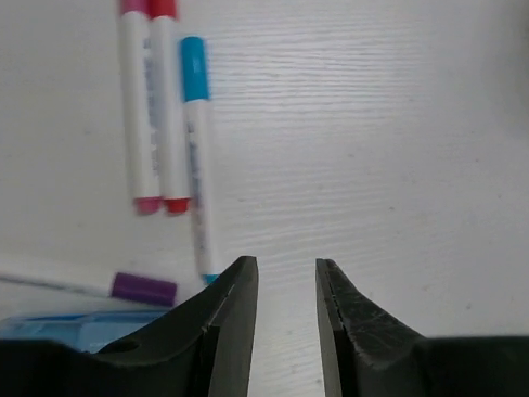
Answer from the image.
From the end effector fingertips to the white marker at 197,105 it is 10.0 centimetres.
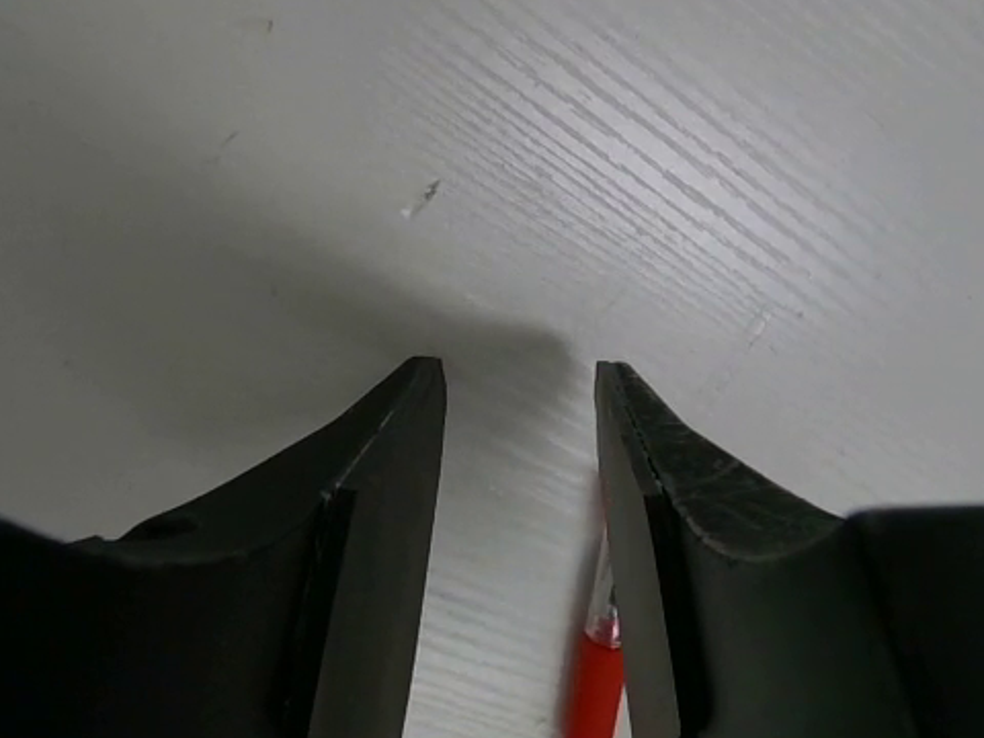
From the end effector fingertips to the red pen it is 7.1 centimetres.
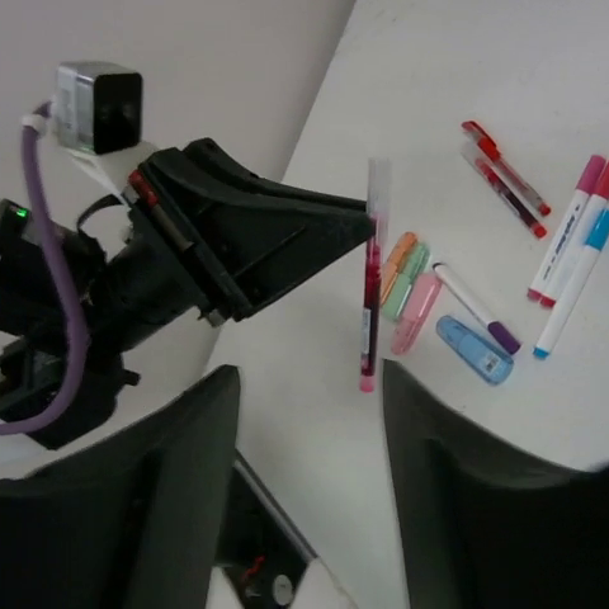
From the end effector fingertips to the pink-capped marker at 589,178 it is 34.1 centimetres.
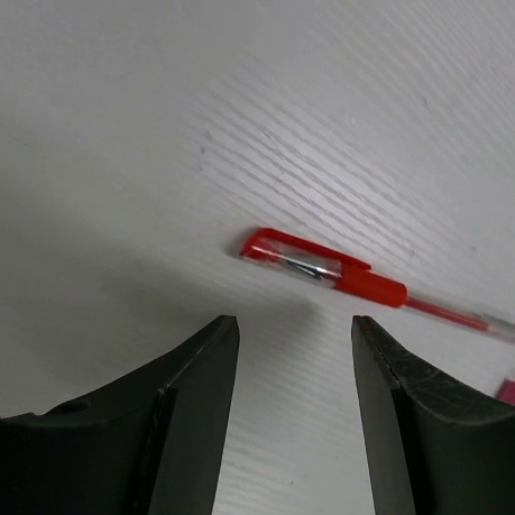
From the end effector fingertips to the red pen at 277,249 it is 2.5 centimetres.
